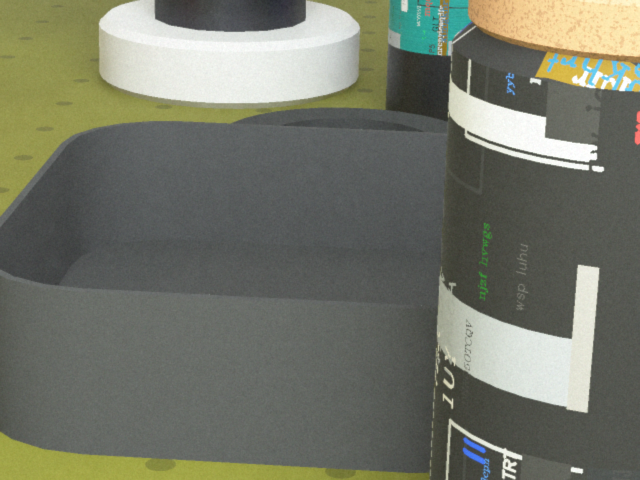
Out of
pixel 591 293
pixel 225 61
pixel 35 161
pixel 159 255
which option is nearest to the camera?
pixel 591 293

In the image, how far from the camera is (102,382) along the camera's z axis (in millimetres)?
489

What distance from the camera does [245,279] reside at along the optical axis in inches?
24.93

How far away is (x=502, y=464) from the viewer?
414 mm

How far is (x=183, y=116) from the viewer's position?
2.853 feet

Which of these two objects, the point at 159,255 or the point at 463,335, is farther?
the point at 159,255

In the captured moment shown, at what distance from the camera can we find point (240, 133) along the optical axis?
65.9 cm

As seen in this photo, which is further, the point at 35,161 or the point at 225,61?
the point at 225,61

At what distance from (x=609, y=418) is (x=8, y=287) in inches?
7.23

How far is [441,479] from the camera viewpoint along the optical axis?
0.438 m

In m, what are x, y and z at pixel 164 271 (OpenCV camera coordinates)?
(-0.058, 0.012, 0.639)

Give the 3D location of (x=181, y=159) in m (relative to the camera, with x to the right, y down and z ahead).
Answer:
(-0.054, -0.031, 0.664)

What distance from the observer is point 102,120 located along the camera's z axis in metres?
0.858

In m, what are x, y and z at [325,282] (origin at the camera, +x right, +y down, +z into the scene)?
(0.002, 0.016, 0.632)

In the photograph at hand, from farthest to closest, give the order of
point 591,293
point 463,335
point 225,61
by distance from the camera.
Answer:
point 225,61
point 463,335
point 591,293

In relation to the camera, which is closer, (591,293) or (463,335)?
(591,293)

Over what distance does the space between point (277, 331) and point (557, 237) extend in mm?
116

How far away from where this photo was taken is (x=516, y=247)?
0.396 m

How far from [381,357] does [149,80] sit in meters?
0.438

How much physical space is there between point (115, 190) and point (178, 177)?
0.083ft

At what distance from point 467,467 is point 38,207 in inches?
8.61

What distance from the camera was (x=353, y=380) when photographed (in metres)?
0.483

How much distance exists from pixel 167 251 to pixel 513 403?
0.276 m
